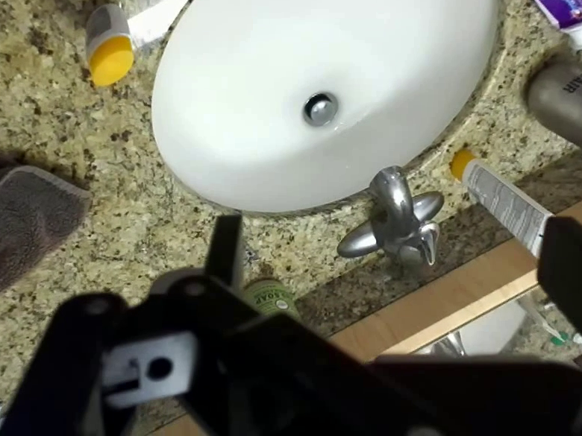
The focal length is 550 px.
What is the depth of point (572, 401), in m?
0.09
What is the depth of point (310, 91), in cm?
59.2
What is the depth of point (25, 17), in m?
0.46
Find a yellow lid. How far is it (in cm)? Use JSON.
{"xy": [112, 58], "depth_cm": 39.1}
